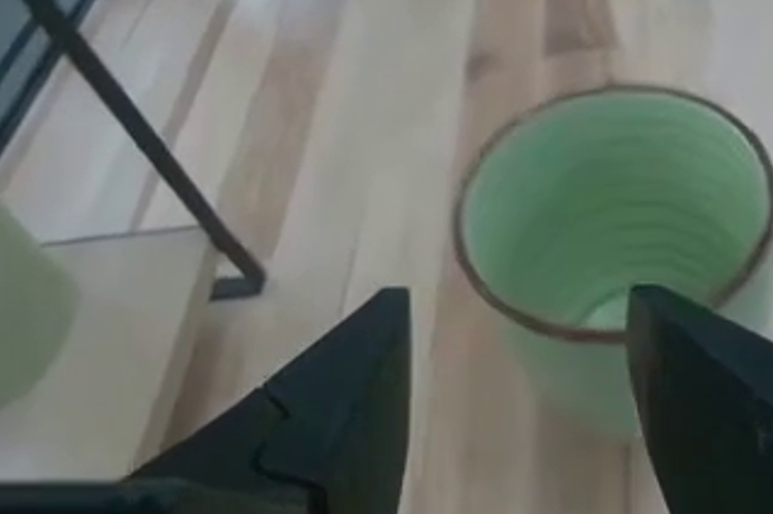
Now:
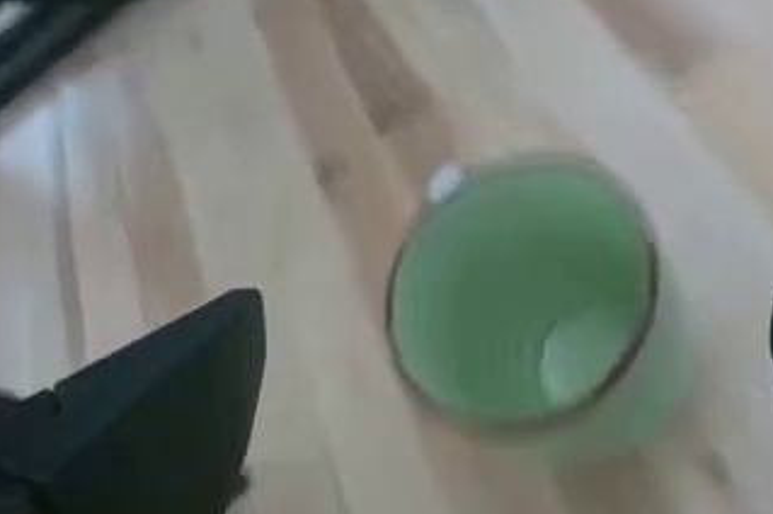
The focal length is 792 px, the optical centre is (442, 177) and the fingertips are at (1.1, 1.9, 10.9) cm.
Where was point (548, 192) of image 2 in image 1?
[690, 137]
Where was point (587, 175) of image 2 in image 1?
[742, 137]
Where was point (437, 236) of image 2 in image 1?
[557, 124]
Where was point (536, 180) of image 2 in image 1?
[685, 117]
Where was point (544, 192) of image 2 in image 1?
[685, 135]
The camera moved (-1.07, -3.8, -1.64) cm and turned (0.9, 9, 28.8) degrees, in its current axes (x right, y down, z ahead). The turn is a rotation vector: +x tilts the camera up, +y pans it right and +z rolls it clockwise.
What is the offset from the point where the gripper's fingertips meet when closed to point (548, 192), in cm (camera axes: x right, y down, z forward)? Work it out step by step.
Match in image 1: (690, 137)
Lens distortion: small
With the camera's turn undone = (690, 137) rotated by (-0.9, -9, -28.8) degrees = (519, 69)
Shift in y = 69 − 192 = -123 px
Pixels from centre = 69 − 177 = -108 px
Depth = (focal length × move down − pixels from centre × move ahead) ÷ shift = (792 × (-3.8) − (-108) × (-1.64)) ÷ (-123) = (-3009.6 − 177.12) ÷ (-123) = -3186.72 ÷ (-123) = 25.9 cm
Right of the camera = (x − centre x) × depth ÷ focal length = (548 − 442) × 25.9 ÷ 792 = 3.5 cm
Down from the camera = (y − centre y) × depth ÷ focal length = (192 − 177) × 25.9 ÷ 792 = 0.5 cm
Offset = (right, down, depth) − fingertips = (3.5, 0.5, 25.9) − (1.1, 1.9, 10.9) = (2.4, -1.4, 15.0) cm
Is that point where the fingertips would close? no
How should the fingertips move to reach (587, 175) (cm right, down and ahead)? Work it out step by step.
Match in image 1: (742, 137)
Lens distortion: small
With the camera's turn undone = (742, 137) rotated by (-0.9, -9, -28.8) degrees = (561, 47)
Shift in y = 47 − 175 = -128 px
Pixels from centre = 47 − 177 = -130 px
Depth = (focal length × move down − pixels from centre × move ahead) ÷ shift = (792 × (-3.8) − (-130) × (-1.64)) ÷ (-128) = (-3009.6 − 213.2) ÷ (-128) = -3222.8 ÷ (-128) = 25.2 cm
Right of the camera = (x − centre x) × depth ÷ focal length = (587 − 442) × 25.2 ÷ 792 = 4.6 cm
Down from the camera = (y − centre y) × depth ÷ focal length = (175 − 177) × 25.2 ÷ 792 = -0.1 cm
Offset = (right, down, depth) − fingertips = (4.6, -0.1, 25.2) − (1.1, 1.9, 10.9) = (3.5, -2.0, 14.3) cm
Is that point where the fingertips would close? no
